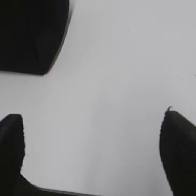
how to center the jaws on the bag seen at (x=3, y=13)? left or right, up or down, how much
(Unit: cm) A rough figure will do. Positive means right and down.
-11, -1
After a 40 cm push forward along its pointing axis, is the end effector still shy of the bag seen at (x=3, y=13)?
No
